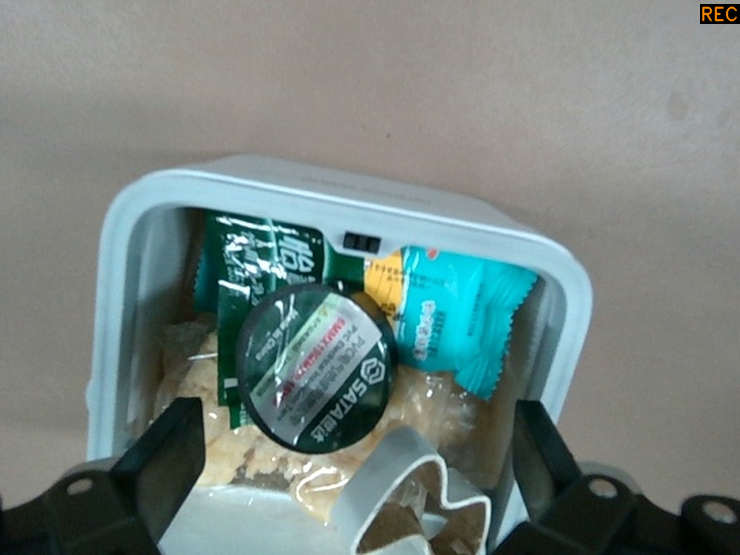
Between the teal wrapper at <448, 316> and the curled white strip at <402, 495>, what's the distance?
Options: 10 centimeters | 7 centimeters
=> 7 centimeters
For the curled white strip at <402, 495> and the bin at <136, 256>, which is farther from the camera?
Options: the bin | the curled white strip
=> the curled white strip
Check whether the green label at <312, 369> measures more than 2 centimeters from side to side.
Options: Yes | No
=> Yes
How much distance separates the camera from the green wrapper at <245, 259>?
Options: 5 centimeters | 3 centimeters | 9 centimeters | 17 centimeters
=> 17 centimeters
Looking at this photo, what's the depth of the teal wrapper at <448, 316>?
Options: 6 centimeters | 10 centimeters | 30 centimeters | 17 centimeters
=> 17 centimeters
